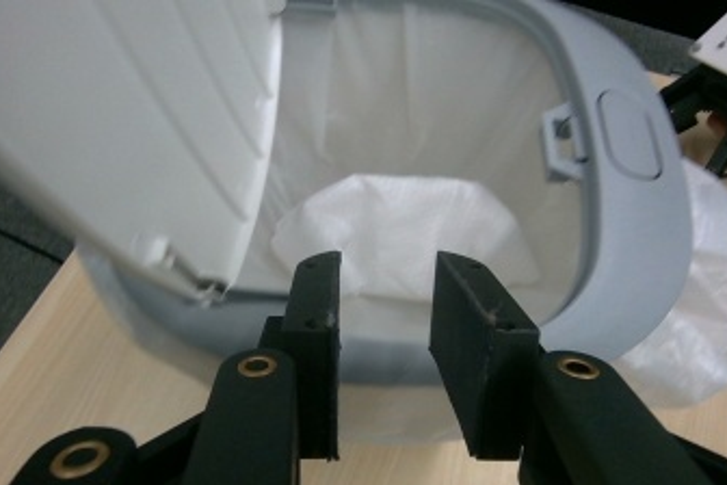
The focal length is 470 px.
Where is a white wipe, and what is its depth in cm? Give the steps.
Position in the image: (388, 219)
Edges: (402, 297), (408, 176)
Span in pixels = sqrt((408 - 402)**2 + (297 - 176)**2) = 121 px
True span ~ 5.8 cm
Distance from the camera = focal length * true span / span in pixels = 470 * 5.8 / 121 = 22.5 cm
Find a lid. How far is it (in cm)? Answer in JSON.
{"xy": [104, 98], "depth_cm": 10.4}
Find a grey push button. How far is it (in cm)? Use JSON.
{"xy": [630, 143], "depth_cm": 17.0}
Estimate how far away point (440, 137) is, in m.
0.27
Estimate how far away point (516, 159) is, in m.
0.23
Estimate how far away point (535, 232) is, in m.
0.20
